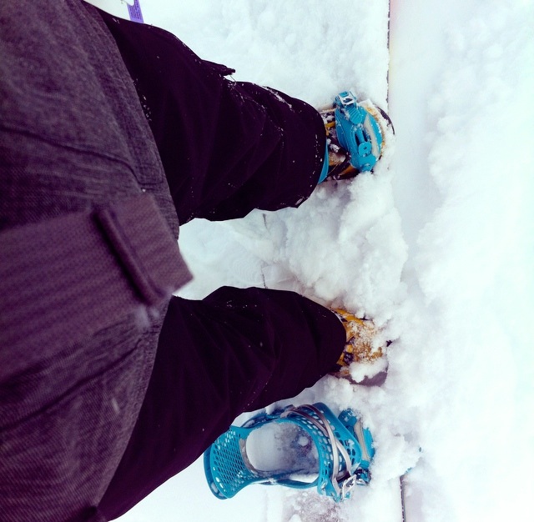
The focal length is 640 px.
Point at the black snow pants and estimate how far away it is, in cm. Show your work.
Position in the image: (229, 323)
Opposite edges: (188, 464), (225, 68)
Apparent size = sqrt((225 - 188)^2 + (464 - 68)^2) = 398 px
Real size: about 50.0 cm
Depth = focal length * real size / apparent size = 640 * 50.0 / 398 = 80.4 cm
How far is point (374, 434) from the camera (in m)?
1.12
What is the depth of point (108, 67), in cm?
63.0
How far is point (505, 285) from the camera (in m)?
1.05
